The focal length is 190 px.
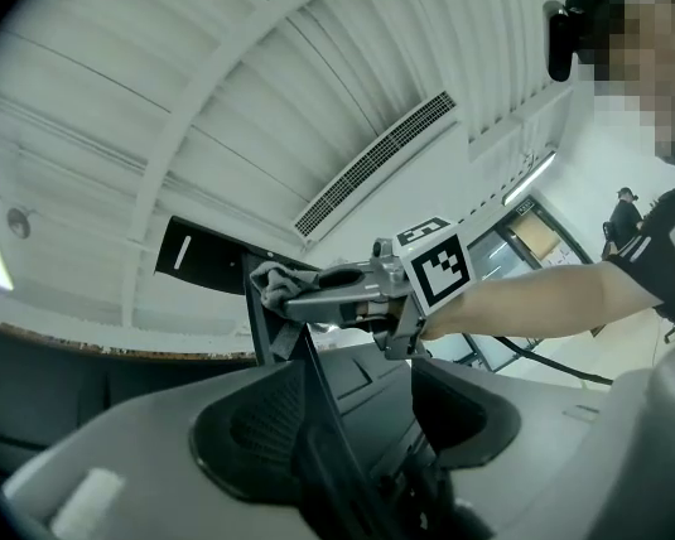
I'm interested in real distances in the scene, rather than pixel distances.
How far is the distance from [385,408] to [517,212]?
13.056 feet

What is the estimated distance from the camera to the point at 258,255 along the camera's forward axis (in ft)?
0.797

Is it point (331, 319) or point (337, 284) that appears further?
point (337, 284)

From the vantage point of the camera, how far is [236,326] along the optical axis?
2.274 meters

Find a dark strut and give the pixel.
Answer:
(333,456)

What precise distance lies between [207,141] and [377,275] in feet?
4.189

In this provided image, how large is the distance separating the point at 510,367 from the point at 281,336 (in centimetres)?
366.9

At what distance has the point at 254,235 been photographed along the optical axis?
1553 mm

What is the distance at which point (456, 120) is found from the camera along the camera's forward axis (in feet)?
3.193

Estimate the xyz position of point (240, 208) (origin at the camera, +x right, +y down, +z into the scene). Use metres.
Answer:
(-0.718, -0.445, 1.309)

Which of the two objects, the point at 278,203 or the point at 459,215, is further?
the point at 459,215

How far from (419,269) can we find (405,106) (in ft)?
5.111

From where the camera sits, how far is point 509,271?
2673mm

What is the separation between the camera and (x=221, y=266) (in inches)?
10.02

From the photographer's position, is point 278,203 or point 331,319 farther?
point 278,203

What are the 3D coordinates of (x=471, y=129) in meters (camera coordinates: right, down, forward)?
(1.277, -1.401, 1.350)

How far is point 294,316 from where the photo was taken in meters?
0.192

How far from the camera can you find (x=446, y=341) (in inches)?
119.52
